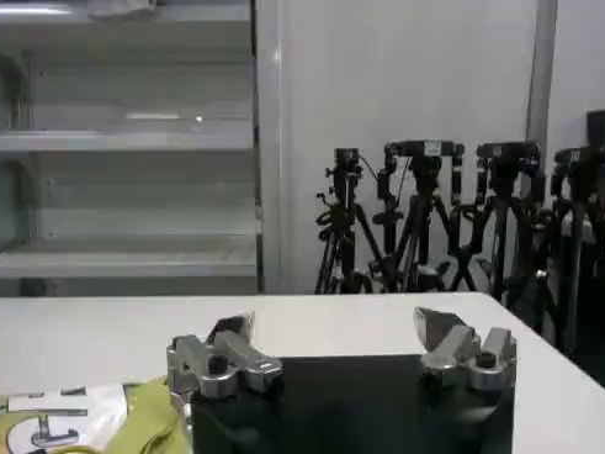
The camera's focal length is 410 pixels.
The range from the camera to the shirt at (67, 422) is 39.5 cm.
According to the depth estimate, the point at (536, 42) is 163.6 cm from the camera.
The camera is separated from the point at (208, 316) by 66.4 cm.
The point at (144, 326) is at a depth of 63.2 cm.
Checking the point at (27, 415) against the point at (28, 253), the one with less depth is the point at (27, 415).
